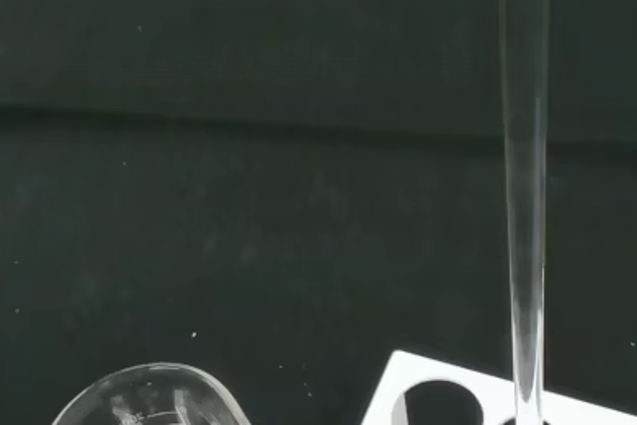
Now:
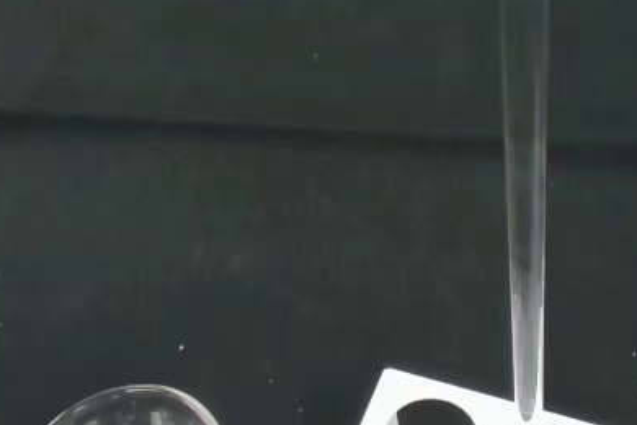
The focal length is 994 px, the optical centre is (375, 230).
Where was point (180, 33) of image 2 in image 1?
[192, 32]
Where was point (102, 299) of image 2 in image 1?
[116, 288]
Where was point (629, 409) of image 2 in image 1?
[627, 396]
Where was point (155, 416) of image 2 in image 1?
[177, 393]
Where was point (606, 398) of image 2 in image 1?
[605, 385]
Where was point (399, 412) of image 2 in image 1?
[407, 392]
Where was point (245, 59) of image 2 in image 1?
[255, 58]
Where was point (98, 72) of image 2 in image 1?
[112, 69]
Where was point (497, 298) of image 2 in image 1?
[500, 289]
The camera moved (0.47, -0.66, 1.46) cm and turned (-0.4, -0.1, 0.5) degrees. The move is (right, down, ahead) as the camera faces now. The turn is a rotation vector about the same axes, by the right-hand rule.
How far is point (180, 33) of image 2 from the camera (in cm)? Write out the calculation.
In image 1: (192, 32)
Lens distortion: small
Corrected for the turn = (192, 32) rotated by (0.4, 0.1, -0.5) degrees = (192, 26)
Shift in x = 192 - 180 = 12 px
Pixels from centre = 192 - 375 = -183 px
Depth = (focal length × move right - pixels from centre × move ahead) / shift = (994 × 0.47 - (-183) × 1.46) / 12 = (467.18 - (-267.18)) / 12 = 734.36 / 12 = 61.2 cm
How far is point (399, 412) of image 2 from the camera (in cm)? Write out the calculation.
In image 1: (407, 392)
Lens distortion: small
Corrected for the turn = (407, 392) rotated by (0.4, 0.1, -0.5) degrees = (410, 385)
Shift in y = 385 - 412 = -27 px
Pixels from centre = 385 - 230 = 155 px
Depth = (focal length × move down - pixels from centre × move ahead) / shift = (994 × (-0.66) - 155 × 1.46) / (-27) = (-656.04 - 226.3) / (-27) = -882.34 / (-27) = 32.7 cm
